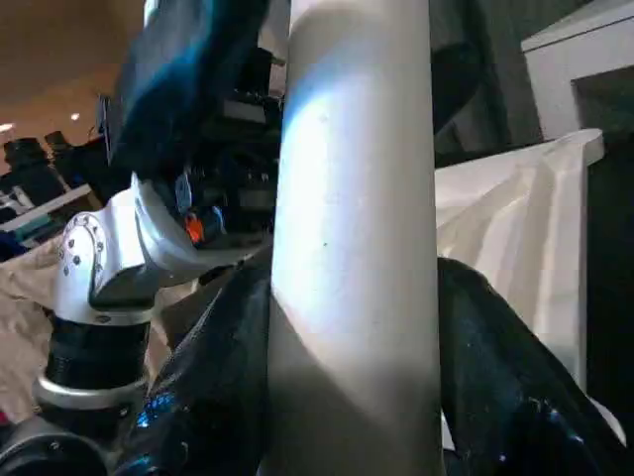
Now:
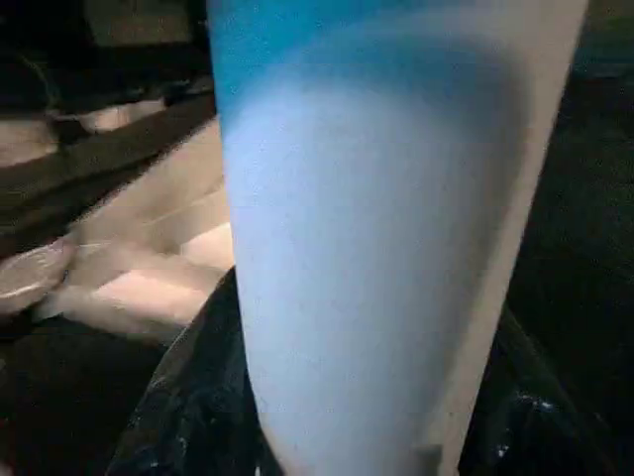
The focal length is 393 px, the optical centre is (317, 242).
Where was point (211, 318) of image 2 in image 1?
on the gripper
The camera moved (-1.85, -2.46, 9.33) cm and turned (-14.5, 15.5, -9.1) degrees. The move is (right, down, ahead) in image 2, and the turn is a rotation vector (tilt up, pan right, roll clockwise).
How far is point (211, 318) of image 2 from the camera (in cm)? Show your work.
Match in image 1: it moves with the camera, so can't triangulate
Depth by eye ~ 7.1 cm
